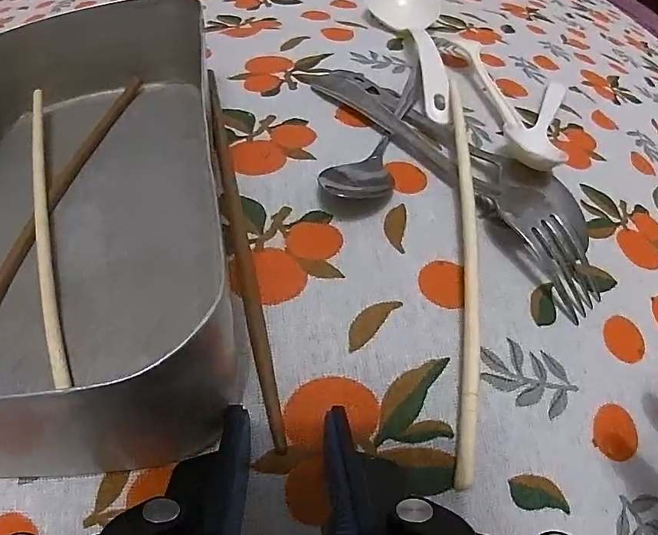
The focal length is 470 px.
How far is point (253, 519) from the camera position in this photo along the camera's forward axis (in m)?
0.11

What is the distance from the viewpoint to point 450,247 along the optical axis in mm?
176

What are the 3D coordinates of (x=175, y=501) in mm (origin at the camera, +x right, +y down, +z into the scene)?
(-28, 43, 76)

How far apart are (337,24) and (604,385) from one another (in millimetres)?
281

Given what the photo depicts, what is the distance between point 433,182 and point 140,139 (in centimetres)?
13.4

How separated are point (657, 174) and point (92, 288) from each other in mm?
303

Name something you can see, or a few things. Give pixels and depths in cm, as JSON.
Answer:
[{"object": "pale chopstick", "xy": [467, 274], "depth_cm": 16.4}, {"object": "metal tray", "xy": [167, 411], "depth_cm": 9.3}]

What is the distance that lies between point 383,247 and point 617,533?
130mm

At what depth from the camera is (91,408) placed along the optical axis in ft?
0.26

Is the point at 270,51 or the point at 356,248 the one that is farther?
the point at 270,51

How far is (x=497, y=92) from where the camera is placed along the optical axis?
240 mm

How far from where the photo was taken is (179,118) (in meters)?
0.22

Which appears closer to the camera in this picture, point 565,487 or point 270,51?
point 565,487

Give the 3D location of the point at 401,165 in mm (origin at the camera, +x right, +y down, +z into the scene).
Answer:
(32, -45, 205)

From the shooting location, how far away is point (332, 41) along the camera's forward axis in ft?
0.93

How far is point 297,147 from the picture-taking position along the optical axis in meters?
0.21

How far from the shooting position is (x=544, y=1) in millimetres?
432

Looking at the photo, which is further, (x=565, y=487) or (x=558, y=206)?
(x=558, y=206)
